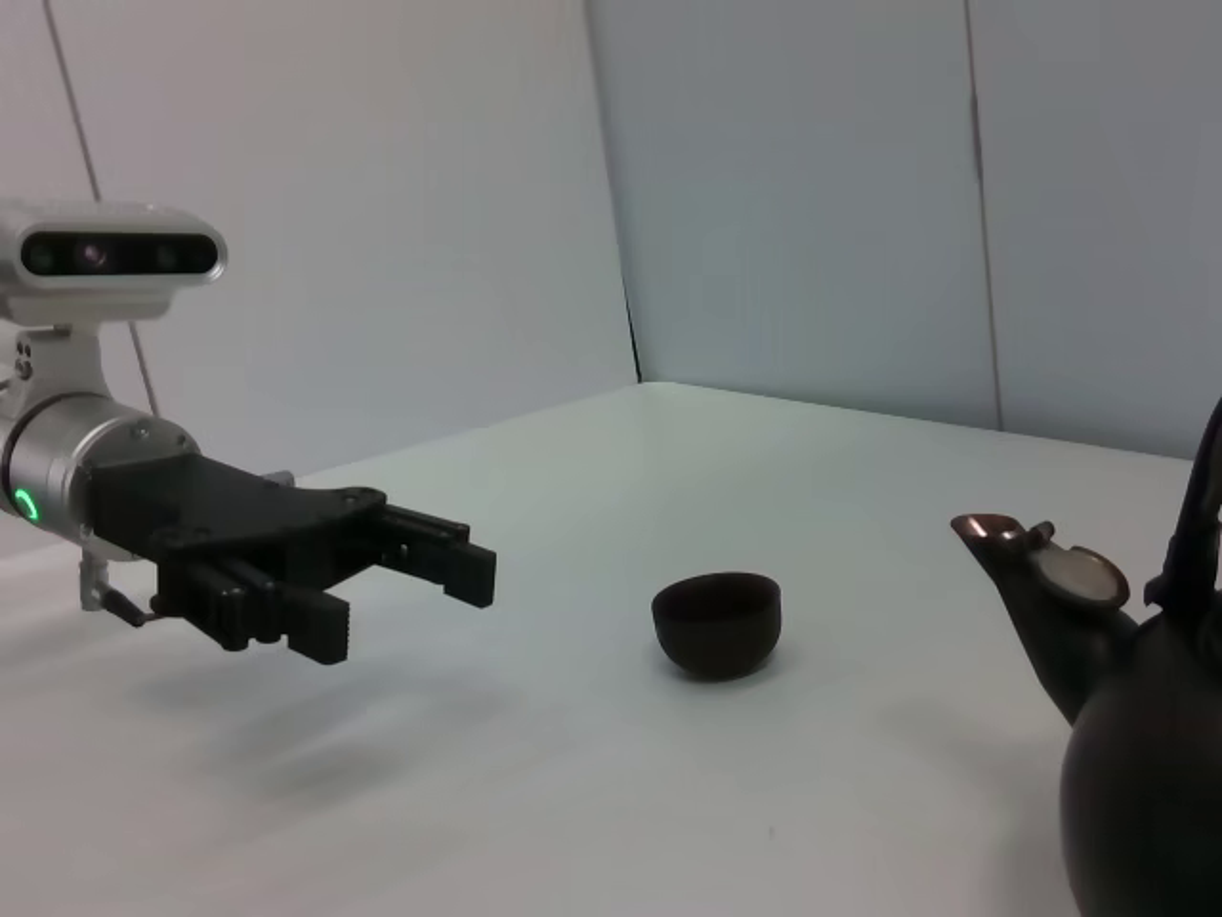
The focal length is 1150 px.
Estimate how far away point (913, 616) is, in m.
0.48
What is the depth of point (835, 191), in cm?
78.3
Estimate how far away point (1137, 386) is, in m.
0.64
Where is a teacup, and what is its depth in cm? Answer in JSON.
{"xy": [716, 619], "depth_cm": 47.1}
